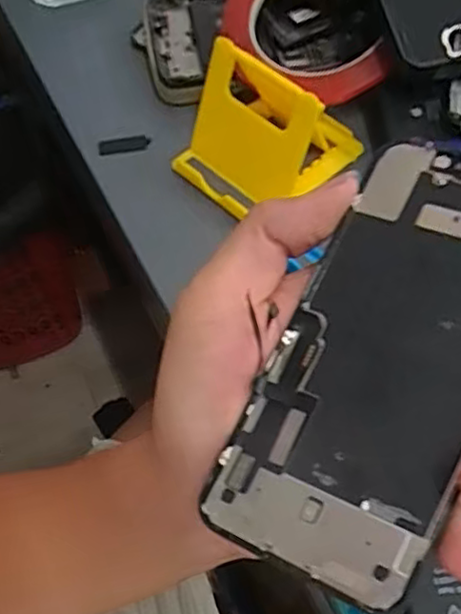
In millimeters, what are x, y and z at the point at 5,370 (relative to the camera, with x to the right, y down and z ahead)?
(-389, 117, 1159)

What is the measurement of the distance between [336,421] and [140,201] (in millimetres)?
222

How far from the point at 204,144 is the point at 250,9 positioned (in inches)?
3.42

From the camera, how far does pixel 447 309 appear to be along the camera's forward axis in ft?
0.67

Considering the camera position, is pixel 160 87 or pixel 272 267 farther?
pixel 160 87

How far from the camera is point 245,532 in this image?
19.4 centimetres

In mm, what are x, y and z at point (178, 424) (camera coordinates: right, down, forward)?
(-17, 39, 215)

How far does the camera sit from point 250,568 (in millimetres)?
781

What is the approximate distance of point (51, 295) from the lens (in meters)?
1.09

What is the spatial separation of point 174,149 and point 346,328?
8.13 inches

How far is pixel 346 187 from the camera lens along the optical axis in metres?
0.23

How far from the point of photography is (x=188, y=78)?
40.4 centimetres

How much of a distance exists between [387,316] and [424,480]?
0.05m

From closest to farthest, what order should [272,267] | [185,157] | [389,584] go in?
[389,584] < [272,267] < [185,157]

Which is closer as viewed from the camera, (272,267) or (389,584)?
(389,584)

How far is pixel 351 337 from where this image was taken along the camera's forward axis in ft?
0.70

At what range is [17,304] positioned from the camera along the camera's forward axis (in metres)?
1.04

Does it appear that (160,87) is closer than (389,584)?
No

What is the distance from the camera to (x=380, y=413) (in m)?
0.20

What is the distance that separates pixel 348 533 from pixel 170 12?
0.35 meters

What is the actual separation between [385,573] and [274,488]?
4.2 cm

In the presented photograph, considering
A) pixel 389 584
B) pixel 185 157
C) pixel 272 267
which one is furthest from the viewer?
pixel 185 157

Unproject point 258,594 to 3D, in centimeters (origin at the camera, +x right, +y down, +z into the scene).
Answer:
(3.4, 35.2, 75.9)
